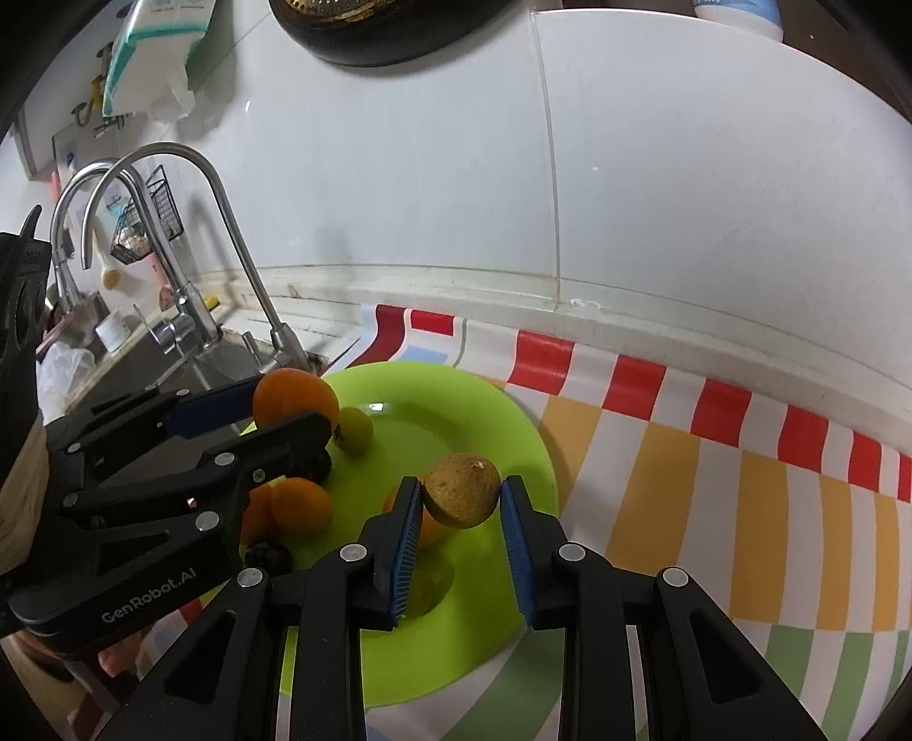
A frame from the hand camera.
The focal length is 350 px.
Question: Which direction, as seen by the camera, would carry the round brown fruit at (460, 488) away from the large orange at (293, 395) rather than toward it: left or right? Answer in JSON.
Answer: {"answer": "right"}

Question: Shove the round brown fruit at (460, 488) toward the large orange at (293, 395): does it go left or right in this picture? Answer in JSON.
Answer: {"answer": "left"}

